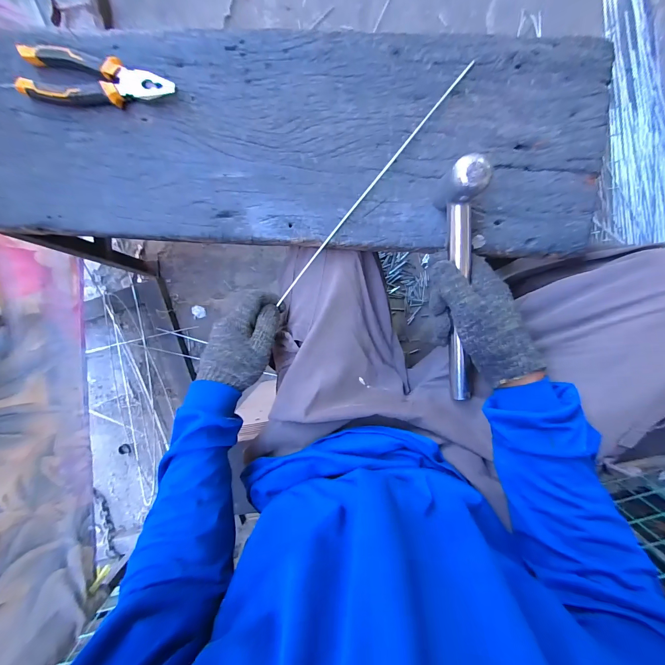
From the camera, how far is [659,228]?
0.738m

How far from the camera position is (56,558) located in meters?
0.675

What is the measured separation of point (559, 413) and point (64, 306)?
101.1cm

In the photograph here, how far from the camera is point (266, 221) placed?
0.403 metres

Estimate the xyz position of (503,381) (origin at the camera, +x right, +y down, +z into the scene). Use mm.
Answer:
(173, 50, 321)

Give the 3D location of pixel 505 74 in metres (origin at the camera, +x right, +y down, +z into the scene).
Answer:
(0.204, -0.303, 0.371)

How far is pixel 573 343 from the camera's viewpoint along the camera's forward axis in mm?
333

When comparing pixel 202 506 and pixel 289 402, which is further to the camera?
pixel 289 402

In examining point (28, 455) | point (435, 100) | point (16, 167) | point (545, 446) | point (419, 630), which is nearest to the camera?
point (419, 630)

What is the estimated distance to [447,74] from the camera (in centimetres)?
37.2

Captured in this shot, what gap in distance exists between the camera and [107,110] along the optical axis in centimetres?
39.8

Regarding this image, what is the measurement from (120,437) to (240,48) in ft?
3.085

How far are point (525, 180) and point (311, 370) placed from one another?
34.9 cm

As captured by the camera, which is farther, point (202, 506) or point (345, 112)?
point (345, 112)

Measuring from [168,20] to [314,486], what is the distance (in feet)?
3.430

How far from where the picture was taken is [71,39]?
388mm

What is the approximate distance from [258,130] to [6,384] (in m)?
0.768

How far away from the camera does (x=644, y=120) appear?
28.47 inches

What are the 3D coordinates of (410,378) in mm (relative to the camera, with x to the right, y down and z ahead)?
(118, 70, 479)

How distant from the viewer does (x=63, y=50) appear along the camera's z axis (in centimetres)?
37.8

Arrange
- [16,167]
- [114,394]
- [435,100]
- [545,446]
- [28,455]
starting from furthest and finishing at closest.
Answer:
[114,394], [28,455], [16,167], [435,100], [545,446]

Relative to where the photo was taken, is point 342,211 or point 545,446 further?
point 342,211

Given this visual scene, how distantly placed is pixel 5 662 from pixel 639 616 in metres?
0.944
